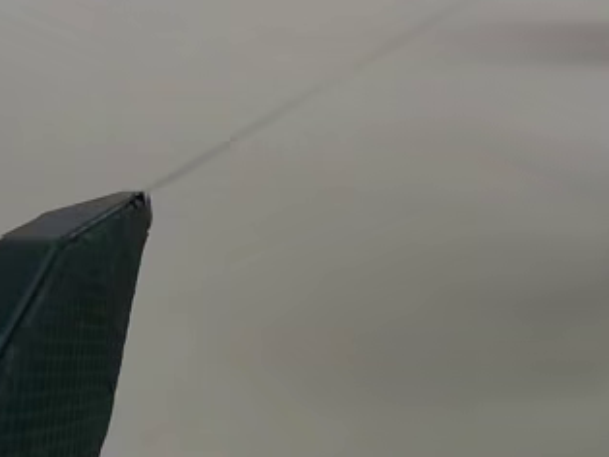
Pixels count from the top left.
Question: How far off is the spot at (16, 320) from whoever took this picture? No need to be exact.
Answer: 3 in

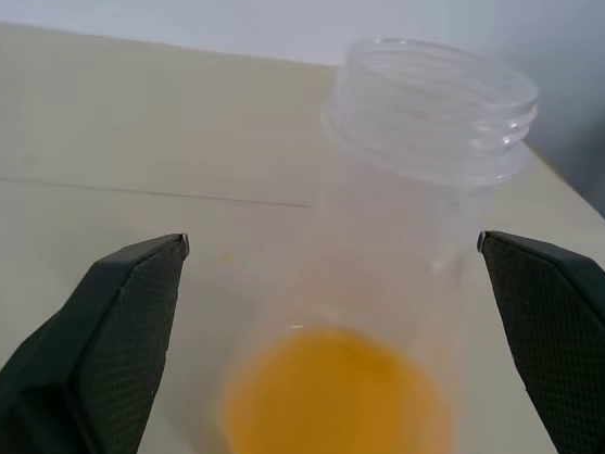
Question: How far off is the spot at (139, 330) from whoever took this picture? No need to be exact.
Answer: 3 in

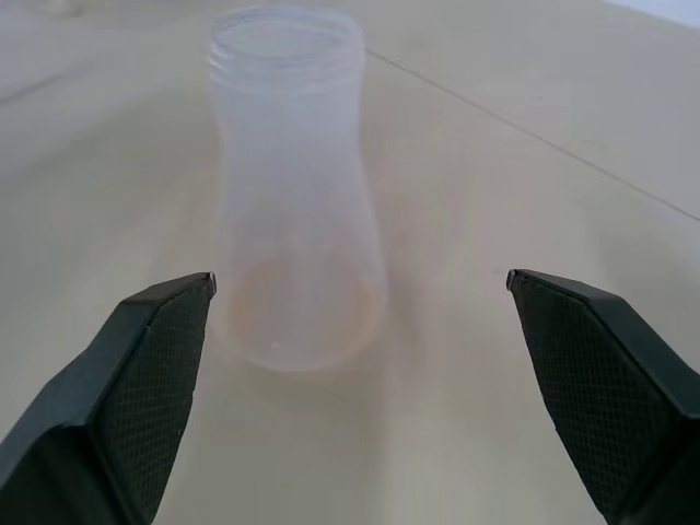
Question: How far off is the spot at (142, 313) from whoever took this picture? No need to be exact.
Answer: 3 in

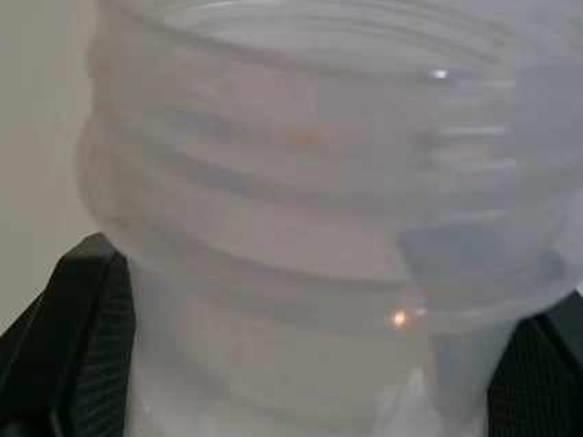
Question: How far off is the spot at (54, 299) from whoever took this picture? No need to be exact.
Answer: 3 in

